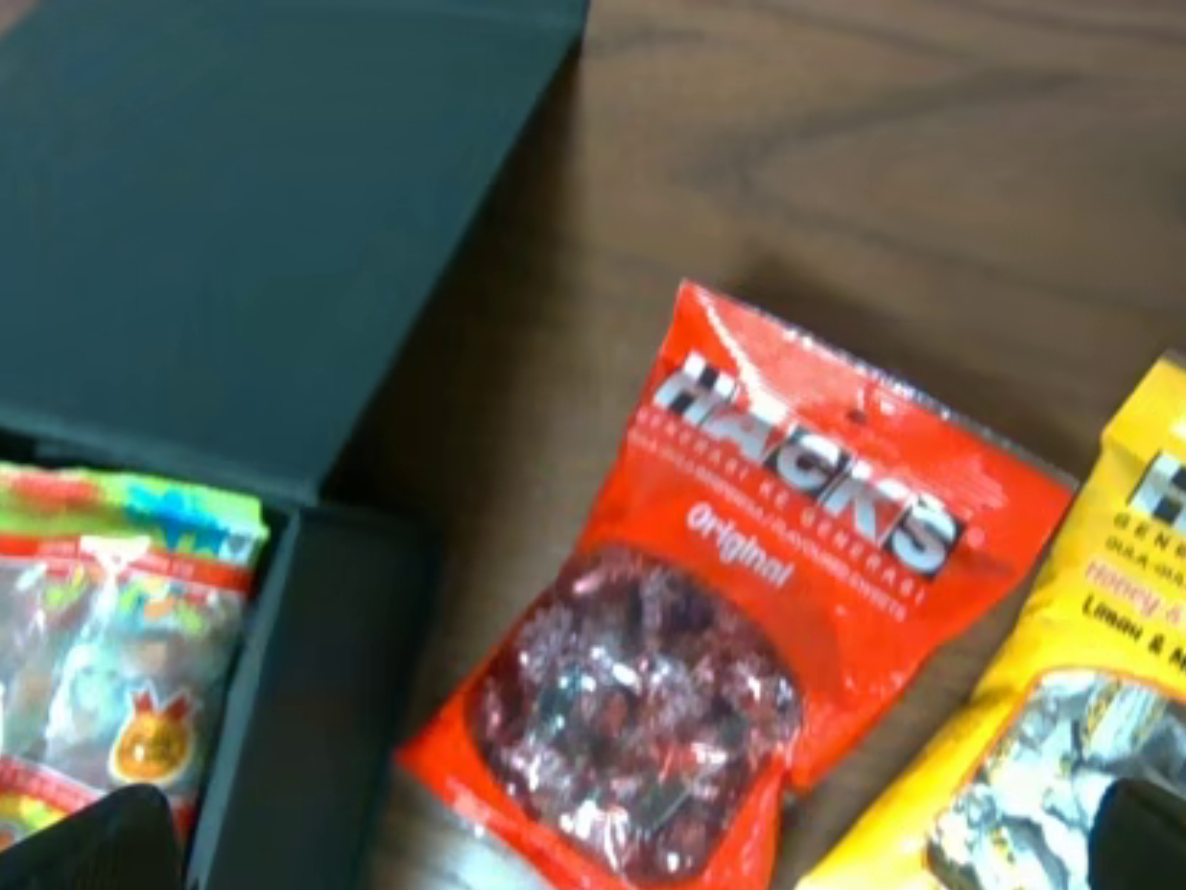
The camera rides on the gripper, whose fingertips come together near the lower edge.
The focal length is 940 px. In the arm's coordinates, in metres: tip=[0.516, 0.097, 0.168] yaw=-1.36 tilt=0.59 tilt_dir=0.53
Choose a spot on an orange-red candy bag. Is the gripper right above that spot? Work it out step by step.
Orange-red candy bag: at (821, 519)
Where the gripper would land: (740, 728)
Gap right in the image ≈ 0.021 m
Gap up in the image ≈ 0.053 m
Image right, in the arm's axes = (cos(yaw), sin(yaw)) = (cos(-1.36), sin(-1.36)) = (0.209, -0.978)
Image up, in the arm's axes = (-sin(yaw), cos(yaw)) = (0.978, 0.209)
Move = gap right · image right + gap up · image up = 0.021 · (0.209, -0.978) + 0.053 · (0.978, 0.209) = (0.056, -0.009) m
New position = tip + move = (0.516, 0.097) + (0.056, -0.009) = (0.572, 0.088) m
Distance to move = √(0.056² + (-0.009)²) = 0.057 m
Lined up (within 0.02 m)? 0.057 ≥ 0.02, so no
